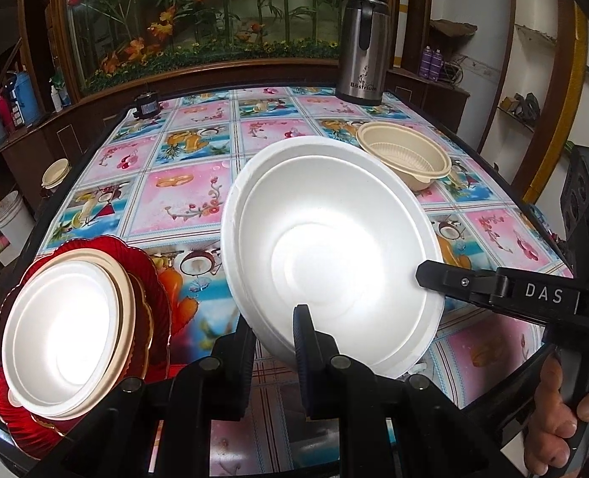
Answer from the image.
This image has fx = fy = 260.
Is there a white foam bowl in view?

yes

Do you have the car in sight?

no

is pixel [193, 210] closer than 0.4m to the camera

yes

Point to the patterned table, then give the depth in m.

[185, 197], 0.297m

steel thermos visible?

yes

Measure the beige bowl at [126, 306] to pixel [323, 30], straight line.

approx. 1.568m

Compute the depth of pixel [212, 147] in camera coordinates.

approx. 0.385m

